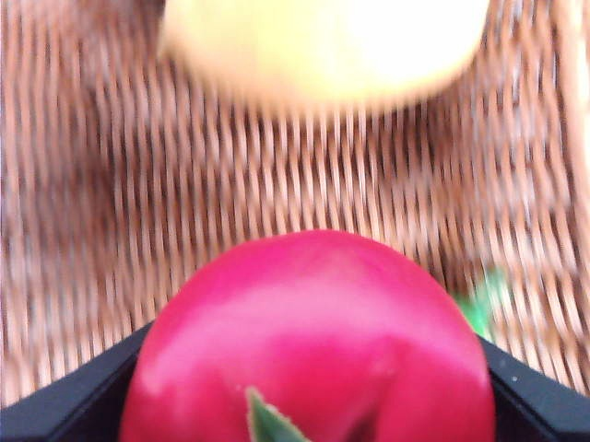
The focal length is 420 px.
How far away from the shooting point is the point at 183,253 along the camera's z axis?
170mm

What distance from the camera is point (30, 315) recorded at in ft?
0.44

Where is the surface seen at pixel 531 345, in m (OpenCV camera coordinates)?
(0.077, 0.042, 0.141)

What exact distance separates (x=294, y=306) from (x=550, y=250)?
0.10 meters

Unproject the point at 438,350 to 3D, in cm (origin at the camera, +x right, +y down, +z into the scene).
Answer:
(2.3, 2.2, 7.2)

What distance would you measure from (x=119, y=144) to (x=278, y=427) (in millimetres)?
135

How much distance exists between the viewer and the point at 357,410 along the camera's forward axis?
6.6cm

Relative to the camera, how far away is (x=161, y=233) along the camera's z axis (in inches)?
6.65

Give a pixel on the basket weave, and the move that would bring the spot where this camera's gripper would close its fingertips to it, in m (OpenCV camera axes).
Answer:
(93, 231), offset (-0.080, -0.026, 0.036)

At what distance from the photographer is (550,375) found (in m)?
0.14

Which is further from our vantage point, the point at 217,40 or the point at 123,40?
the point at 123,40

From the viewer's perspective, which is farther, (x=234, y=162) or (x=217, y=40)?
(x=234, y=162)

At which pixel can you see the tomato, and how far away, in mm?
(313, 350), 68 mm

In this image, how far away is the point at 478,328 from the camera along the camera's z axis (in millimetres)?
145

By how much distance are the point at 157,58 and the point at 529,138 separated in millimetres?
135

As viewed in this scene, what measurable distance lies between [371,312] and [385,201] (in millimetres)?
106

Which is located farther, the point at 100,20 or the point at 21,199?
the point at 100,20

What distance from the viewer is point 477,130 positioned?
0.14 metres

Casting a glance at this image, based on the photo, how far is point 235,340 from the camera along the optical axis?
0.07 metres
